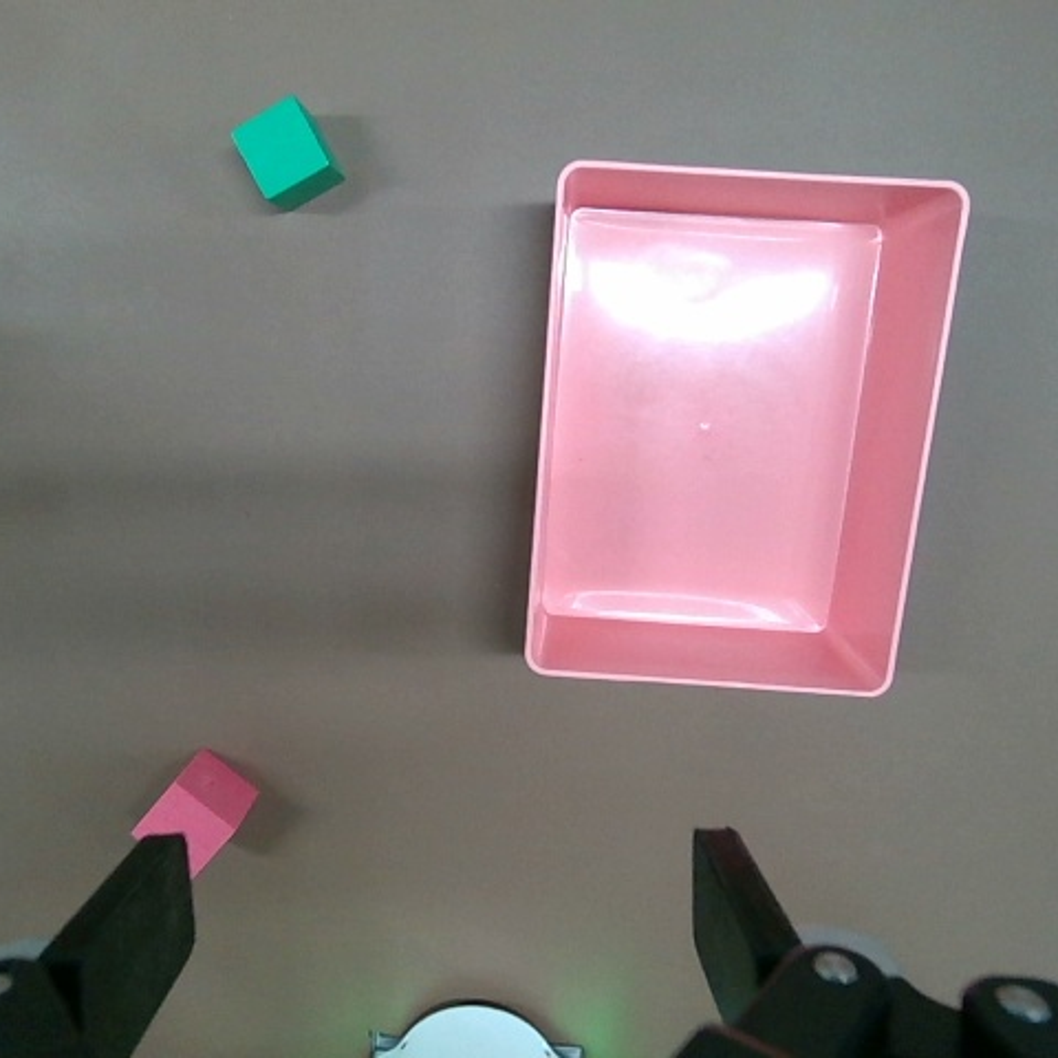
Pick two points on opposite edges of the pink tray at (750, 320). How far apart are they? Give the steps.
Real size ~ 32.6 cm
Edges: (729, 684), (764, 172)
Size in the image = sqrt((764 - 729)**2 + (684 - 172)**2) = 513 px
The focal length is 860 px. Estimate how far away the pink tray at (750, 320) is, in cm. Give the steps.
Depth = focal length * real size / size in the image = 860 * 32.6 / 513 = 54.7 cm
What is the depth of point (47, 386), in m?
0.644
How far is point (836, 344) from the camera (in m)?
0.607
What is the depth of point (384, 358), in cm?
62.6
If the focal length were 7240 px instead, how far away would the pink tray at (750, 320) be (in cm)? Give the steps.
Depth = focal length * real size / size in the image = 7240 * 32.6 / 513 = 460.1 cm
